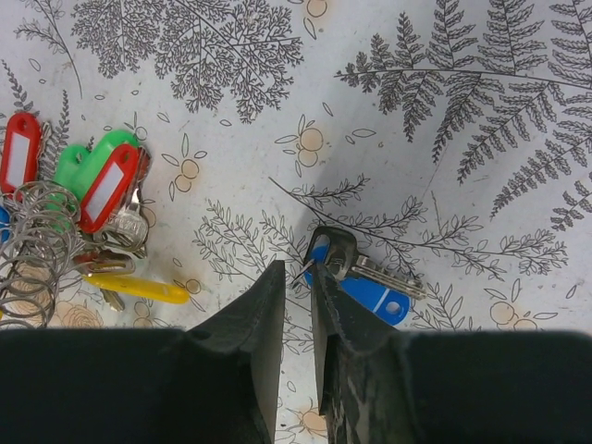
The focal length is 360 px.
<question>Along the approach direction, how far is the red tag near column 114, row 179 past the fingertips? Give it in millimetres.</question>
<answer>43 millimetres.</answer>
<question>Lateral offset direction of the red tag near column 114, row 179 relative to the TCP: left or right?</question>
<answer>Left, I think.</answer>
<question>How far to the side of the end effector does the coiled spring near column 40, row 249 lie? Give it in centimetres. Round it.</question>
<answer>10 centimetres to the left, more or less.</answer>
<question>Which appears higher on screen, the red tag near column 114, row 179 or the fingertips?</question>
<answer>The red tag near column 114, row 179 is higher in the camera image.</answer>
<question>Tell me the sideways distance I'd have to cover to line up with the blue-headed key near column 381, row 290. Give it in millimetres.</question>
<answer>About 35 millimetres to the right, I think.</answer>
